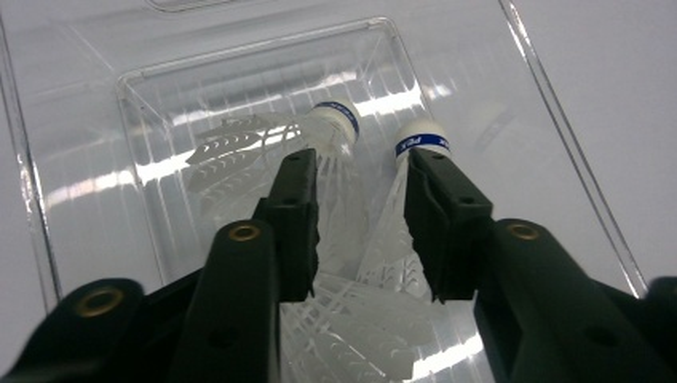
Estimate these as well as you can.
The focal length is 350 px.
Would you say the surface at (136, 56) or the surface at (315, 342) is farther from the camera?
surface at (136, 56)

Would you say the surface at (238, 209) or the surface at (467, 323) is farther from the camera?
surface at (467, 323)

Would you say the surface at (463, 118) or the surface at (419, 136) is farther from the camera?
surface at (463, 118)

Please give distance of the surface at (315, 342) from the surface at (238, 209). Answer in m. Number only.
0.062

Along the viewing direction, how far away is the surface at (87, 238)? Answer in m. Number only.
0.157

